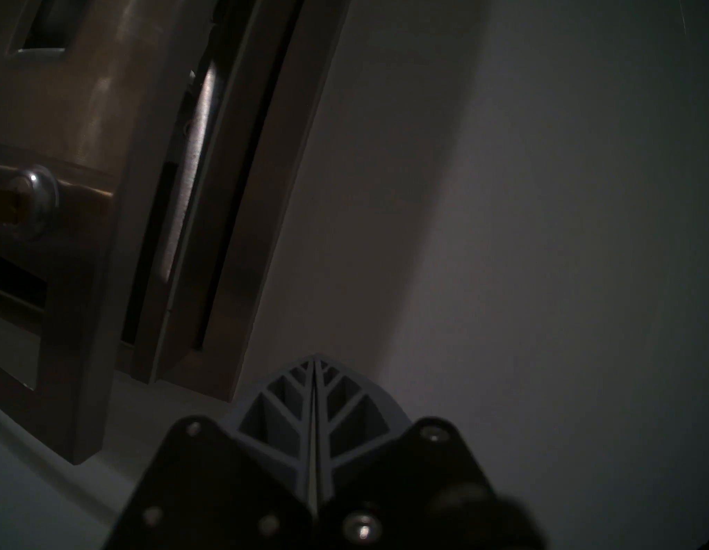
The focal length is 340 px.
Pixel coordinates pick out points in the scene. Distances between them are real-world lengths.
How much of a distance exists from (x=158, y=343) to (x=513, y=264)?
0.609 ft

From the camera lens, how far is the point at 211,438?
0.070 meters

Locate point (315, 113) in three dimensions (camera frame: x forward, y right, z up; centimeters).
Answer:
(17.5, -2.0, 8.7)

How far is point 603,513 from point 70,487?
39.1 centimetres

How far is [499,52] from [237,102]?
0.496ft

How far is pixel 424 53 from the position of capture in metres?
0.177

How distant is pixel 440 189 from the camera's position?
18.5 cm

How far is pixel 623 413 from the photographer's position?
212 millimetres

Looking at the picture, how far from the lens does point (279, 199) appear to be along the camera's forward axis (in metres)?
0.174

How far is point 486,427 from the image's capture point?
0.203m

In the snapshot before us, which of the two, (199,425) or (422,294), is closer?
(199,425)

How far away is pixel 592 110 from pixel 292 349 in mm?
228

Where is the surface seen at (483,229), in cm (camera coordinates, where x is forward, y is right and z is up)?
(19.0, 7.1, 2.5)

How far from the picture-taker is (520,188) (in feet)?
0.621

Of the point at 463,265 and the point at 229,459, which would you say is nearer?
the point at 229,459

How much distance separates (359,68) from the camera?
0.175 metres
